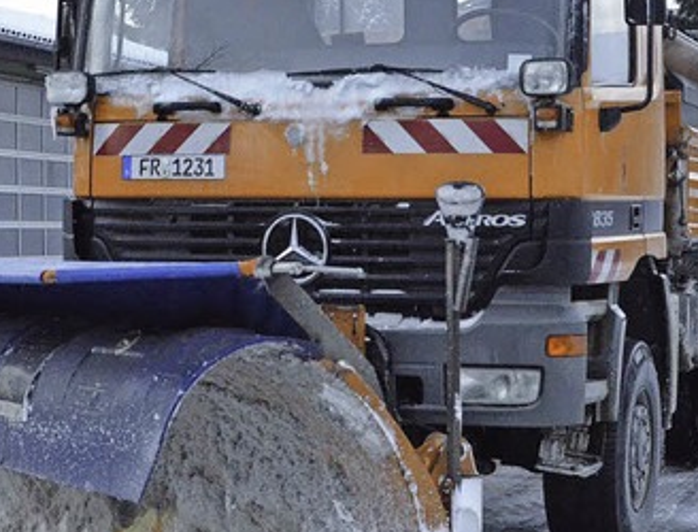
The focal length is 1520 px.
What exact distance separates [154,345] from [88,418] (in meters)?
0.23

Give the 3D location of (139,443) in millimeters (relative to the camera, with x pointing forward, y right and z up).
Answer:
(3409, -474, -402)

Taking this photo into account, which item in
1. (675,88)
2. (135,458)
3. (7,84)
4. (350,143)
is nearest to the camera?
(135,458)

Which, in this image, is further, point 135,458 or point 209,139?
point 209,139

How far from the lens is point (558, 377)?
203 inches

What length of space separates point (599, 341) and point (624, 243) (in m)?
0.41

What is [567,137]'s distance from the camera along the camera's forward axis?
17.0 feet

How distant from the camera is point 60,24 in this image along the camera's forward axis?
6002 mm

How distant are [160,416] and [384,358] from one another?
6.01 ft

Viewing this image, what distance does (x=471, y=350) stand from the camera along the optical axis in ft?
16.9

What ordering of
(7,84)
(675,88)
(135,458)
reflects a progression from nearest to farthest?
(135,458), (675,88), (7,84)

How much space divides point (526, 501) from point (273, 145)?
111 inches

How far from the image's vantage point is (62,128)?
5.85 m

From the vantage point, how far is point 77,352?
12.1ft

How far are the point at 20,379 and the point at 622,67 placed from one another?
2.76m

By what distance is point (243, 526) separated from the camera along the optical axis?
162 inches

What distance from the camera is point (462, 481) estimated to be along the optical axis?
4.04 metres

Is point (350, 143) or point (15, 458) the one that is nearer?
point (15, 458)

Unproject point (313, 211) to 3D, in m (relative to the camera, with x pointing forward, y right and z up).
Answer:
(5.33, -0.12, 0.19)

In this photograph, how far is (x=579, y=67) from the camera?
5.27 m

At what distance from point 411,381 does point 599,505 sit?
43.7 inches

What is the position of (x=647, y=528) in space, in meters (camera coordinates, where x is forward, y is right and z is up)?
(6.27, 1.22, -1.08)
